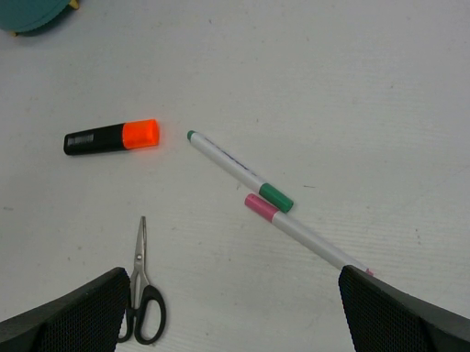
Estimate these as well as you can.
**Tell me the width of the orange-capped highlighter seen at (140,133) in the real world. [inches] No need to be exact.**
About 1 in across.

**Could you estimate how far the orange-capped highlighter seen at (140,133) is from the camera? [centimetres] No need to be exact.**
35 cm from the camera.

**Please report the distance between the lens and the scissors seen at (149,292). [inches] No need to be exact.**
It's 13 in away.

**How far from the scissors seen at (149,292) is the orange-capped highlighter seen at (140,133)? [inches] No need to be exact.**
It comes to 6 in.

